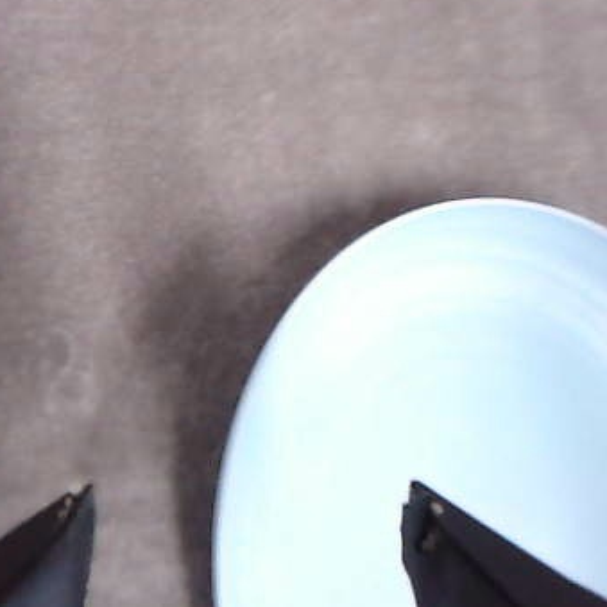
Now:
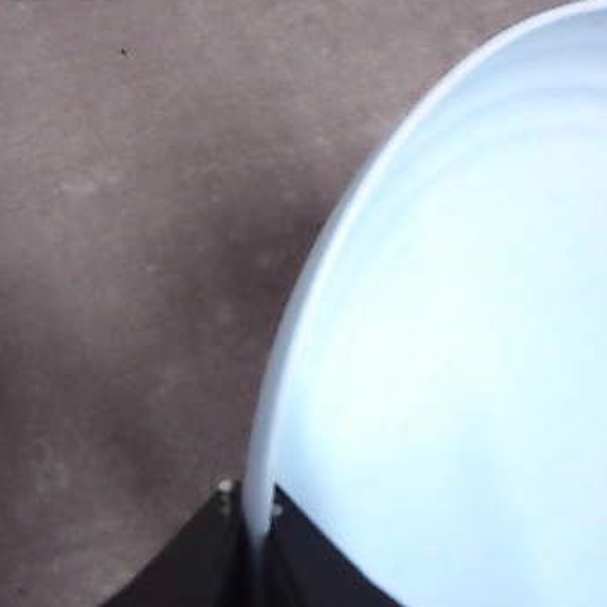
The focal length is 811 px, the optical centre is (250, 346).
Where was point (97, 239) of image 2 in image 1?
[193, 36]
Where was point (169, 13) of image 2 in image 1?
out of view
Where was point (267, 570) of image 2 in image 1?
on the gripper
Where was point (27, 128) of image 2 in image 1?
out of view
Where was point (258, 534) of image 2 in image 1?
on the gripper
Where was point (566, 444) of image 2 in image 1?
out of view
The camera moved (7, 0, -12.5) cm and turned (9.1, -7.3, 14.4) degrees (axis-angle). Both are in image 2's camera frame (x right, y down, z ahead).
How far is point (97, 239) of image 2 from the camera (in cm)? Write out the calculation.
In image 1: (193, 36)
Lens distortion: small
Without the rotation = (193, 36) rotated by (-9.1, 7.3, -14.4) degrees = (240, 186)
Shift in x = 240 − 97 = 143 px
Pixels from centre = 240 − 250 = -10 px
Depth = (focal length × move right − pixels from centre × move ahead) ÷ shift = (811 × 7 − (-10) × (-12.5)) ÷ 143 = (5677 − 125) ÷ 143 = 5552 ÷ 143 = 38.8 cm
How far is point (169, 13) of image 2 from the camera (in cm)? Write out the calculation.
In image 1: out of view, so can't triangulate
Depth ≈ 46.1 cm
